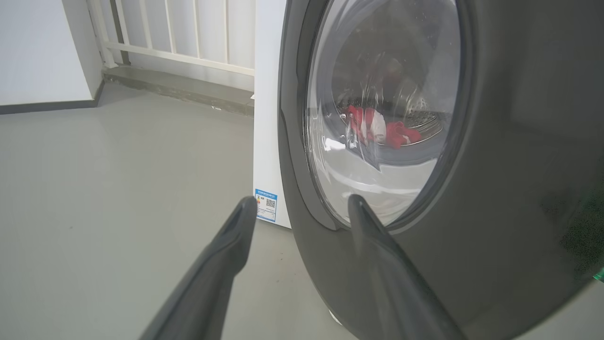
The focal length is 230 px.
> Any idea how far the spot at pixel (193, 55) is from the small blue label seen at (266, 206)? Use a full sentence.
The straight-line distance between the spot at pixel (193, 55) and the small blue label seen at (266, 206) is 1.274 m.
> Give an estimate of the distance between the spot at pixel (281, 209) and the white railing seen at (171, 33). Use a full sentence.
The Euclidean distance from the spot at pixel (281, 209) to the white railing seen at (171, 33) measures 1.410 m.
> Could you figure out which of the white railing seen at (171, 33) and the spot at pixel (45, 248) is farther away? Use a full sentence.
Comparing the white railing seen at (171, 33) with the spot at pixel (45, 248), the object at greater depth is the white railing seen at (171, 33).
